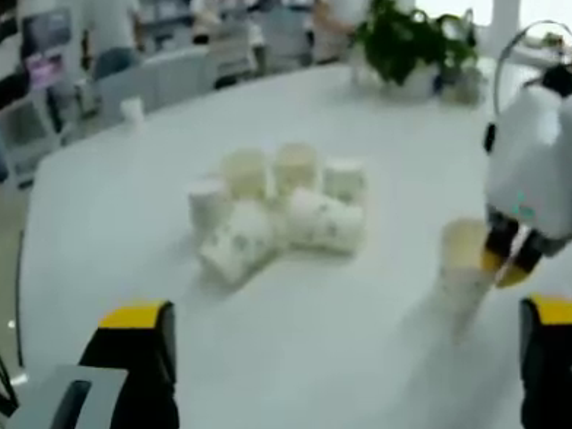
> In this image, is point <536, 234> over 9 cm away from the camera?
yes
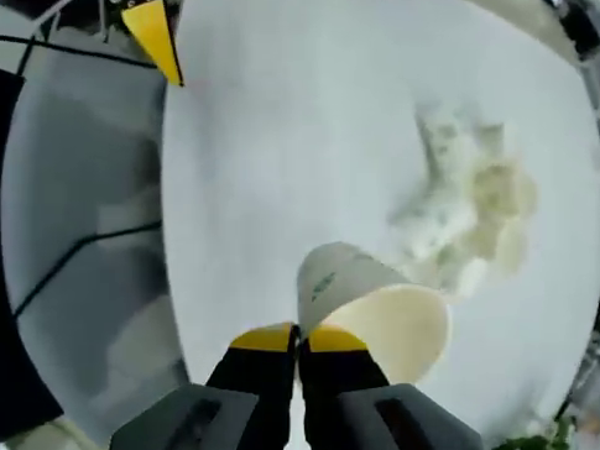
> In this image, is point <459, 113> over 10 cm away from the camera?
yes
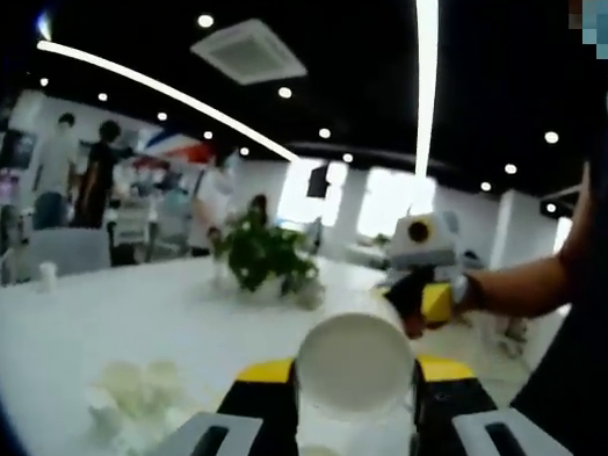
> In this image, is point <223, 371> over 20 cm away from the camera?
yes
